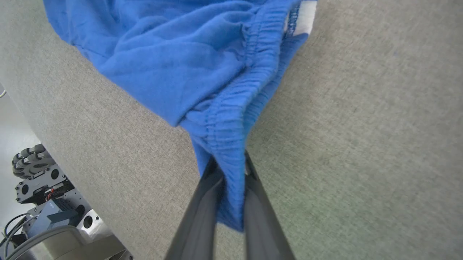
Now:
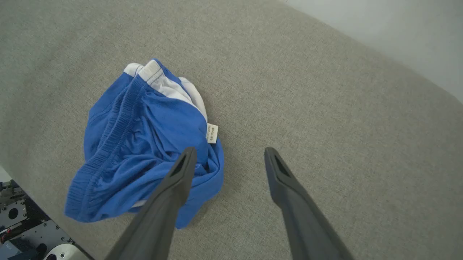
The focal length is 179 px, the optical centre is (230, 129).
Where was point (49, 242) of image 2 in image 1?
[87, 204]
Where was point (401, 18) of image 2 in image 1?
out of view
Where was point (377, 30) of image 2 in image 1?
out of view
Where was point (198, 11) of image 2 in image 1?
out of view
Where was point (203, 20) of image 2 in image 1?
out of view
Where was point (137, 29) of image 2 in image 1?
out of view
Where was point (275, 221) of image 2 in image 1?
[370, 203]
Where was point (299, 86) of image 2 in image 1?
out of view
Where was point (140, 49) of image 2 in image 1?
out of view
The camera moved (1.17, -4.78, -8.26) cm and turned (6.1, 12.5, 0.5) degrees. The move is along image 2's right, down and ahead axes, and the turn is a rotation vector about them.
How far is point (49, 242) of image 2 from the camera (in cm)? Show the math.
Same point in image 1: (87, 204)
Lens distortion: too large to triangulate
Depth ≈ 37.7 cm
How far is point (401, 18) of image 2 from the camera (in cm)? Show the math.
Same point in image 1: out of view, so can't triangulate
Depth ≈ 32.1 cm
